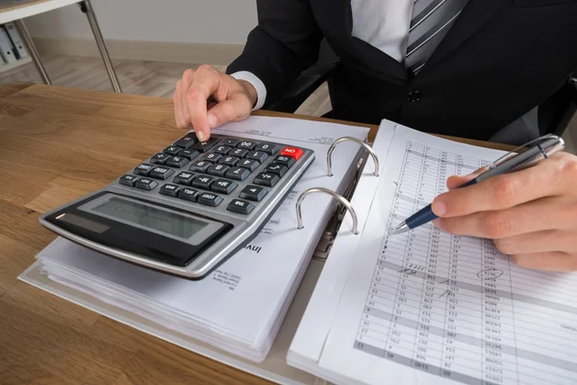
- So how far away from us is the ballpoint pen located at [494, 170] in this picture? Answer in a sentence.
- The camera is separated from the ballpoint pen located at [494, 170] by 0.283 m.
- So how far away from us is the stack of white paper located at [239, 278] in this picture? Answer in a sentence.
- The camera is separated from the stack of white paper located at [239, 278] by 0.301 m.
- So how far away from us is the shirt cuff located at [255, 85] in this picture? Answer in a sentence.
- The camera is separated from the shirt cuff located at [255, 85] by 0.562 m.
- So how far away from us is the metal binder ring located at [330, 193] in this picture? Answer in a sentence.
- The camera is separated from the metal binder ring located at [330, 193] by 0.308 m.
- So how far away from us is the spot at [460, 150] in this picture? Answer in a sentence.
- The camera is separated from the spot at [460, 150] by 0.408 m.
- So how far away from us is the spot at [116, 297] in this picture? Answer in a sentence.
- The camera is separated from the spot at [116, 297] by 0.313 m.
